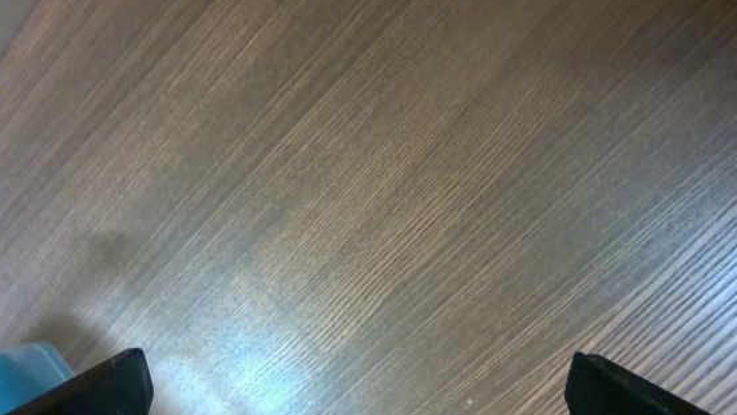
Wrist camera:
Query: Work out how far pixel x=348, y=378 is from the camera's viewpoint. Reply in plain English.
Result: 12.8in or so.
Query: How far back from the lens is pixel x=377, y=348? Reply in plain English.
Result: Depth: 12.6in.
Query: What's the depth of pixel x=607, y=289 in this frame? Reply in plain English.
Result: Depth: 11.5in.
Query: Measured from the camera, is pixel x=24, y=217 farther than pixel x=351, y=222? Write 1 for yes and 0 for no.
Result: 1
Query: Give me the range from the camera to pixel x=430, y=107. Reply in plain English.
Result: Roughly 12.3in.
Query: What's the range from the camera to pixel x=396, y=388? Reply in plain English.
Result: Pixel x=396, y=388 sits about 12.6in away.
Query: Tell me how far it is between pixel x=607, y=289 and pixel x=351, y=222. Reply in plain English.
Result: Close to 7.2in.
